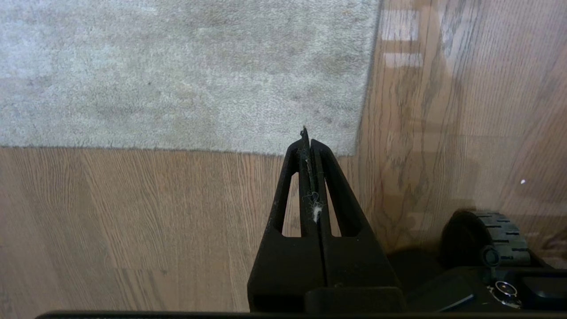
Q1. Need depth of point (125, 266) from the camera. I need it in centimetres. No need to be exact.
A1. 62

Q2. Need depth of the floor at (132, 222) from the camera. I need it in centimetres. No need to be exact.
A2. 57

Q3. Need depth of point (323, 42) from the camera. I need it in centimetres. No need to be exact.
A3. 41

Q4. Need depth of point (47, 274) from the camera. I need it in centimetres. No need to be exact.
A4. 64

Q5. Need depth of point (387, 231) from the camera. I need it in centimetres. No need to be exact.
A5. 56

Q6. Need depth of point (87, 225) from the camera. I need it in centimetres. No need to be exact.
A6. 58

